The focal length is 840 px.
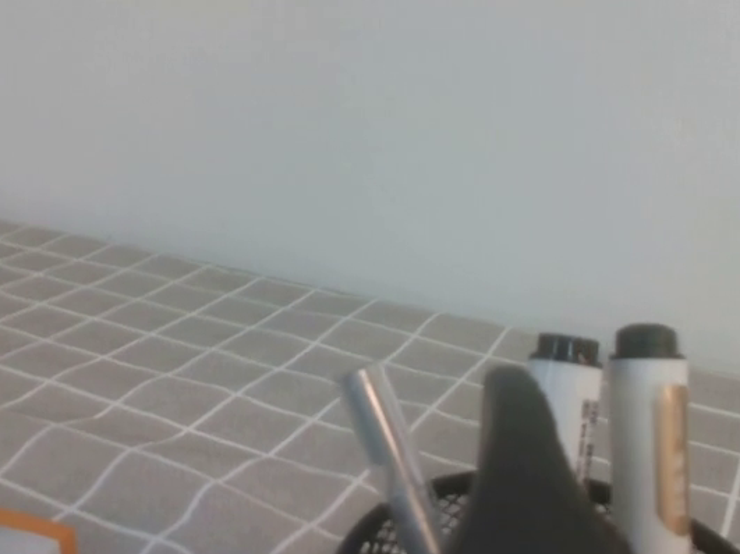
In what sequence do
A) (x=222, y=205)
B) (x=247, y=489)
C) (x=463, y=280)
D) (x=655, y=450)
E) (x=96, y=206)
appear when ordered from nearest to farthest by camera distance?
(x=655, y=450), (x=247, y=489), (x=463, y=280), (x=222, y=205), (x=96, y=206)

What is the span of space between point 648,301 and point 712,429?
9.4cm

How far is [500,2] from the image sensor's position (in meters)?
0.49

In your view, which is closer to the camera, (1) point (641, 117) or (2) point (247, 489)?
(2) point (247, 489)

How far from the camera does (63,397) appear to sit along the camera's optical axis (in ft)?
1.48

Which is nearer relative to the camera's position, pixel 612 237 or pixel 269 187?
pixel 612 237

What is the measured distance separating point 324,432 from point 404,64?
0.785 ft

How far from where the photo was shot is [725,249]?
18.88 inches

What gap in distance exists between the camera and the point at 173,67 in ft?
1.98

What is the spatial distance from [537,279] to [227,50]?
0.858 ft

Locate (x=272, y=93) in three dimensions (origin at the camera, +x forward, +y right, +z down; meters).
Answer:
(0.575, -0.067, -0.126)

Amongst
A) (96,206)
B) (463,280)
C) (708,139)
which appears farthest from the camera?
(96,206)

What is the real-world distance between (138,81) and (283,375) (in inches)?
10.89

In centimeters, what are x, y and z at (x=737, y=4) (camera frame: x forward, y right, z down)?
(43.6, 18.7, -13.9)

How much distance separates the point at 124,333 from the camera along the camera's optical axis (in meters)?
0.53

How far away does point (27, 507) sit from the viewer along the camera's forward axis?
0.36m

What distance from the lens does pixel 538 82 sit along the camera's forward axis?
1.618ft

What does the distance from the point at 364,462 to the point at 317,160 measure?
0.25 meters

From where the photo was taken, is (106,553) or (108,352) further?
(108,352)

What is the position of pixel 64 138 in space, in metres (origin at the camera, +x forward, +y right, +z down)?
(0.675, -0.245, -0.112)

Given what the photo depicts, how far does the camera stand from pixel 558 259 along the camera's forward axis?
0.52 m

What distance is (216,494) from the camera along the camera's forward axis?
14.59 inches

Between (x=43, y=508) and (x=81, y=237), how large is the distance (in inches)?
14.98
